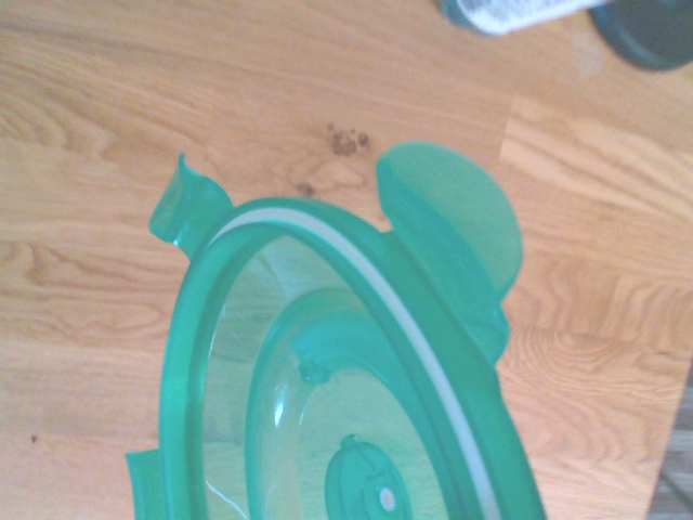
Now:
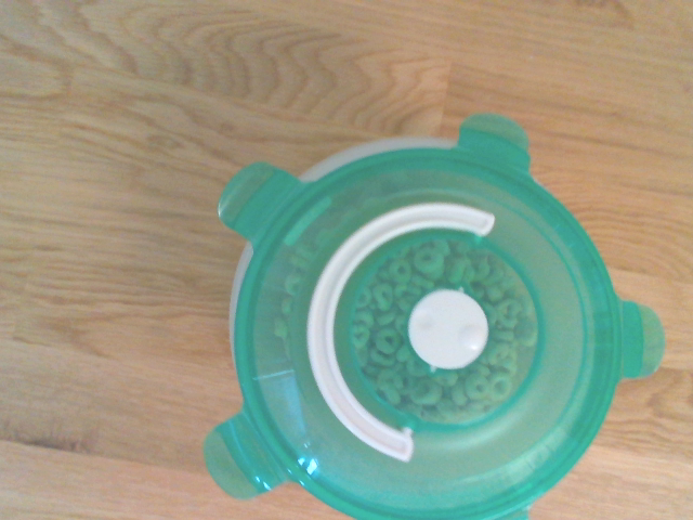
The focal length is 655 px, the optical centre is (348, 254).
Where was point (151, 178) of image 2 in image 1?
out of view
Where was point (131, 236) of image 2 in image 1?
out of view
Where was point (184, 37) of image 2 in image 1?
out of view
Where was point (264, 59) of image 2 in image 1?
out of view
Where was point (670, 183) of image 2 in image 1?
[21, 20]
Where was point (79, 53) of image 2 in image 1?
out of view
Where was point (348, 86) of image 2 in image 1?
out of view
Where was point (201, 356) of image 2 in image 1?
out of view
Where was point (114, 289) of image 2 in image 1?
out of view
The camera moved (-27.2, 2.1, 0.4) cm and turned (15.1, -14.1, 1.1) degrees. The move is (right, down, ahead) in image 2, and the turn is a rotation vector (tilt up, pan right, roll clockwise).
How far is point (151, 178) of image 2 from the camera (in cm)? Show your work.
Match in image 1: out of view, so can't triangulate
Depth by eye ≈ 34.9 cm
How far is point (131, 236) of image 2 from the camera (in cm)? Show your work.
Match in image 1: out of view, so can't triangulate
Depth by eye ≈ 34.4 cm
